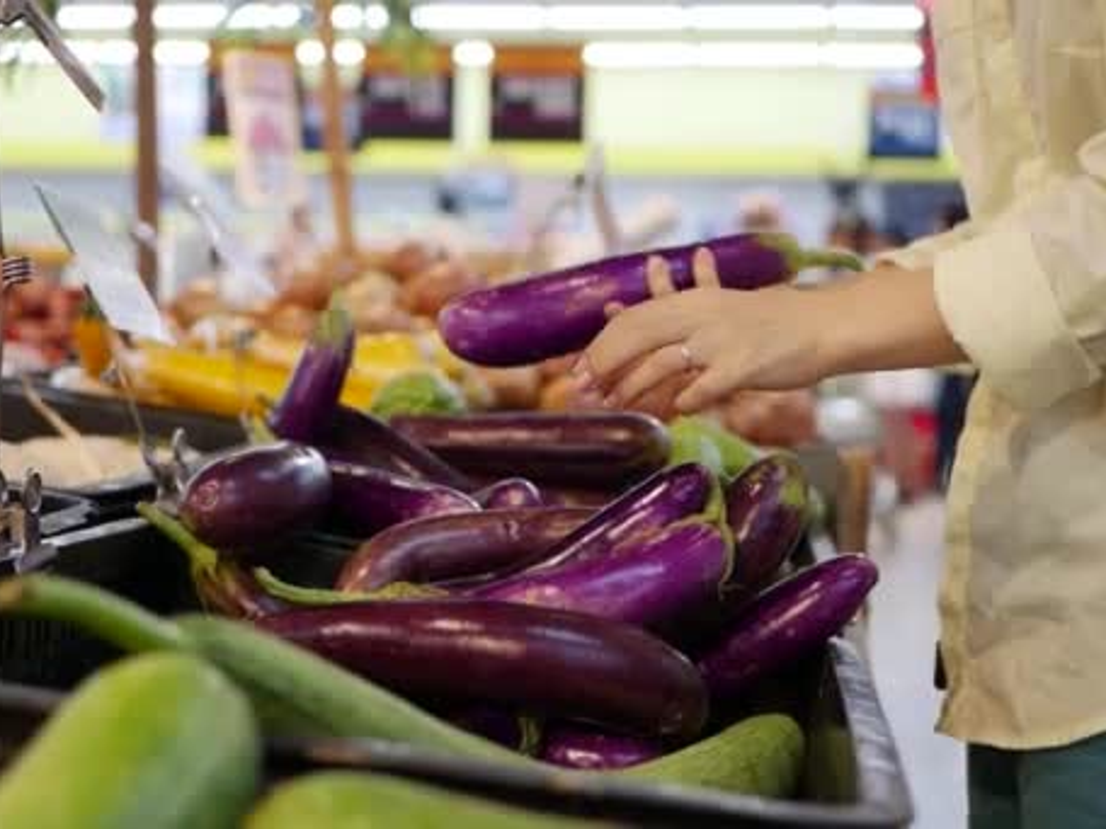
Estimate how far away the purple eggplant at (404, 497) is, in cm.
167.8
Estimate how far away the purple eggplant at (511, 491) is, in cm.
163.3
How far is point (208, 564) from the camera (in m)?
1.461
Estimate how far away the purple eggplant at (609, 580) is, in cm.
127.1
